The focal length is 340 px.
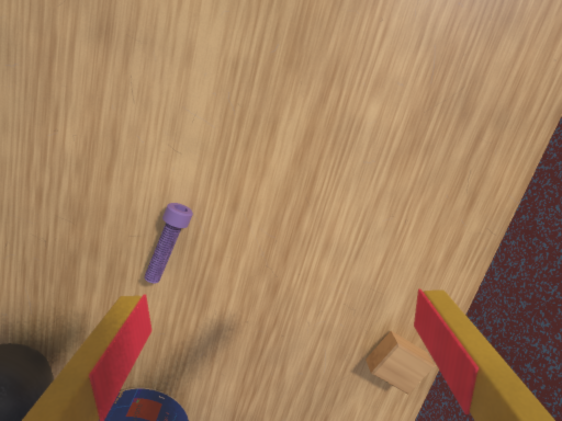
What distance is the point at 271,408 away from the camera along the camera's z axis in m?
0.257

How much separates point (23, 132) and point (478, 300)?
72.5 cm

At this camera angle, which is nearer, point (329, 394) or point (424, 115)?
point (424, 115)

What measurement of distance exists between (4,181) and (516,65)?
30.1 centimetres

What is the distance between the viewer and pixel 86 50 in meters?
0.183

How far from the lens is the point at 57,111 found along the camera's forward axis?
0.629 feet

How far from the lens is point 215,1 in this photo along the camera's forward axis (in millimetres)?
178

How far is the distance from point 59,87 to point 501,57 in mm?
244

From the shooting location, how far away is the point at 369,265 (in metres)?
0.225

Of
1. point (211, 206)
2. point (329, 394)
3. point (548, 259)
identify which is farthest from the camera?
point (548, 259)

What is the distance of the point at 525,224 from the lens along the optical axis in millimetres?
588

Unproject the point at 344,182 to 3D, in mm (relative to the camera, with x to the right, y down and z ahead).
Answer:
(38, -17, 209)

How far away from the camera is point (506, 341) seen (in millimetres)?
566

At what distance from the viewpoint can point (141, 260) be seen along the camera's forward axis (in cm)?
21.9

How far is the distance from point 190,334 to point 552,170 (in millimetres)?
618

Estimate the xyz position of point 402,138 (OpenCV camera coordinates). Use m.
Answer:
(0.071, -0.042, 0.202)

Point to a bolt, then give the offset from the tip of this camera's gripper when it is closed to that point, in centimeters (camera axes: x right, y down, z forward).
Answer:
(168, 239), offset (-6.7, -1.5, 9.3)

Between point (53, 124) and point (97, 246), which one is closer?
point (53, 124)

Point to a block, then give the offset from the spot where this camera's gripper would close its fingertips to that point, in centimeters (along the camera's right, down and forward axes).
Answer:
(400, 362), offset (7.9, 6.9, 11.9)
